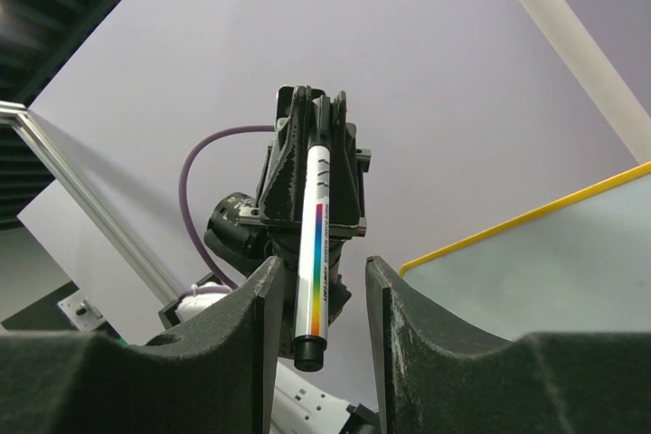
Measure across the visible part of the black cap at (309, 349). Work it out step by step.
Actual size: about 1.1 cm
Edge pixels: (309, 335), (309, 371)
Size in pixels = 371 - 335 = 36 px
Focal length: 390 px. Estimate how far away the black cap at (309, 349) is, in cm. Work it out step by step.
Distance = focal length * actual size / size in pixels = 390 * 1.1 / 36 = 11.9 cm
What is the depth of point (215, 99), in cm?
73.1
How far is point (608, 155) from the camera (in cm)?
64.5
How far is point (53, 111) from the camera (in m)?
0.787
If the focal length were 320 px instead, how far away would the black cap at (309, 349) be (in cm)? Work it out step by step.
Distance = focal length * actual size / size in pixels = 320 * 1.1 / 36 = 9.8 cm
